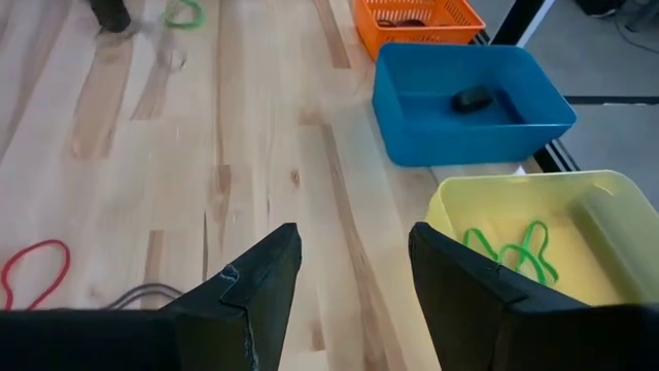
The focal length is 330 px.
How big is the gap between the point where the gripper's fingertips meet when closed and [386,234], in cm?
20.0

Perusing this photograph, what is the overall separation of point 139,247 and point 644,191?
2.058m

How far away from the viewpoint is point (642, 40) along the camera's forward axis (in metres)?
2.375

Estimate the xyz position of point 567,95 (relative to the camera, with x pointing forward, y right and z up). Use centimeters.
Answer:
(189.0, 137.1, 49.4)

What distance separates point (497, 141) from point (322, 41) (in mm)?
263

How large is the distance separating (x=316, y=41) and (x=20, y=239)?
0.379 meters

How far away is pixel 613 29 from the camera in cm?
243.1

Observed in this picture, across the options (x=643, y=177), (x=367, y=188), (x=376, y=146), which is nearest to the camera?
(x=367, y=188)

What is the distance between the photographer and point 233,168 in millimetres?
322

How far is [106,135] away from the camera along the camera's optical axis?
0.325m

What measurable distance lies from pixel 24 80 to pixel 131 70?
103 millimetres

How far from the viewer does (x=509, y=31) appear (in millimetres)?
1695

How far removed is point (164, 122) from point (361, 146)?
20.7 centimetres

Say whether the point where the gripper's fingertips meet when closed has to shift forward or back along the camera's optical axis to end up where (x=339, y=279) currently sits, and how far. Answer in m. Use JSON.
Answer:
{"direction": "forward", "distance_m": 0.164}

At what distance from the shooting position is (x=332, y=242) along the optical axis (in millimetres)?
291

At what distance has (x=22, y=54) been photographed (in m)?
0.372

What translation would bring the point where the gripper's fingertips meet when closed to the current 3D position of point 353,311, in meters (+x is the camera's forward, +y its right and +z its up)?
(0.151, 0.010, -0.082)

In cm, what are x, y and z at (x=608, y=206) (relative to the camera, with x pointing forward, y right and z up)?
(29.9, 25.4, -2.2)

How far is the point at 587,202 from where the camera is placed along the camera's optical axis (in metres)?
0.313

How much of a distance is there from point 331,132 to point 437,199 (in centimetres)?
15.0

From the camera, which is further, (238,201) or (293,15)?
(293,15)

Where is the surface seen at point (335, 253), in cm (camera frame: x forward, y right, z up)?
(28.6, 0.6, -6.1)

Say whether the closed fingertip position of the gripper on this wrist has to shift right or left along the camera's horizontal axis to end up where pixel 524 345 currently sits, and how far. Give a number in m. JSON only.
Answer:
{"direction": "right", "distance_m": 0.022}

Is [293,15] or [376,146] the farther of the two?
[293,15]

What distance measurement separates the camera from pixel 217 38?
0.431m

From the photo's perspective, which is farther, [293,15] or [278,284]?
[293,15]

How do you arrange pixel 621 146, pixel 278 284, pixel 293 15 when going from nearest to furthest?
pixel 278 284
pixel 293 15
pixel 621 146
